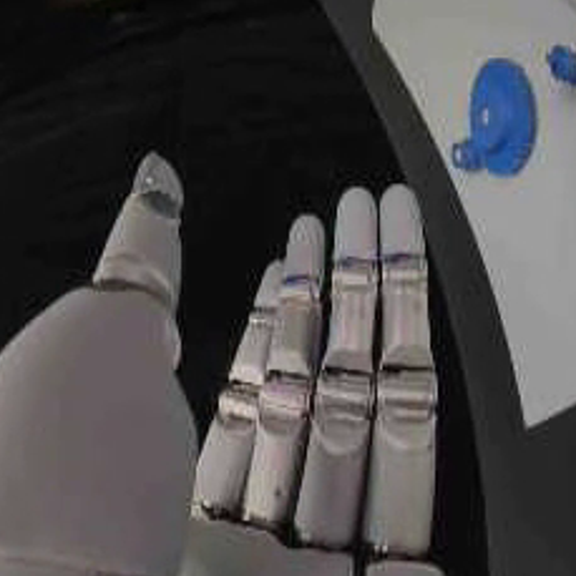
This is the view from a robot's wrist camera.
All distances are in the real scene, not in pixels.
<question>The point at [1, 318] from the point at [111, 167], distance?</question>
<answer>Approximately 516 mm.</answer>
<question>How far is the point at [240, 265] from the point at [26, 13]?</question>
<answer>Approximately 1308 mm.</answer>
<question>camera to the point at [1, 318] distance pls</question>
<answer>Approximately 772 mm.</answer>
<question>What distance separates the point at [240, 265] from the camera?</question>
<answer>Approximately 762 mm.</answer>
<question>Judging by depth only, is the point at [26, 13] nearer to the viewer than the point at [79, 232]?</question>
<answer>No.</answer>
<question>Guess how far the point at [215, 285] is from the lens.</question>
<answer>Approximately 749 mm.</answer>
